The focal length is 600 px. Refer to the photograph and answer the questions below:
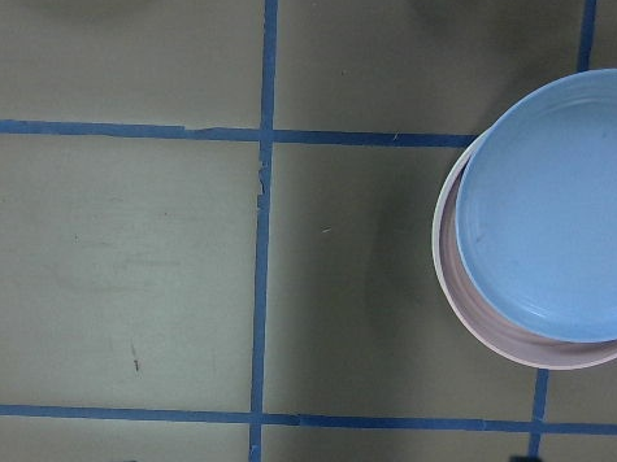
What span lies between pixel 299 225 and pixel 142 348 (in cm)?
17.1

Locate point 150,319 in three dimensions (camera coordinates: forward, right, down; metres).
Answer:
(0.500, -0.134, 0.075)

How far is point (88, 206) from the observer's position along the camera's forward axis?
19.02 inches

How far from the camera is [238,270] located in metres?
0.497

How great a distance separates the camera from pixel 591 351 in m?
0.494

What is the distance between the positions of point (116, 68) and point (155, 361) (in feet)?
0.798

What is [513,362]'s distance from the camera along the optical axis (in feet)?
1.707

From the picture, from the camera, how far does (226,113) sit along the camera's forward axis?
47.7 cm

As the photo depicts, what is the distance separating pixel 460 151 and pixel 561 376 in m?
0.215

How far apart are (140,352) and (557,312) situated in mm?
344

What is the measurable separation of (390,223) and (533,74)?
6.27 inches

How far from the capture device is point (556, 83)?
17.10 inches

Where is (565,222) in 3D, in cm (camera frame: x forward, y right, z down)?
(49.2, 20.5, -0.6)

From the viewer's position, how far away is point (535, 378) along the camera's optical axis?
0.523 metres

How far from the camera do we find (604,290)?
19.68 inches

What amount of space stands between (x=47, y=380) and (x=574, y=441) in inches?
18.21

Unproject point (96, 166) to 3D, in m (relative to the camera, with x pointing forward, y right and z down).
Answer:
(0.478, -0.171, -0.052)

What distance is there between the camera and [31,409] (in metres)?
0.507
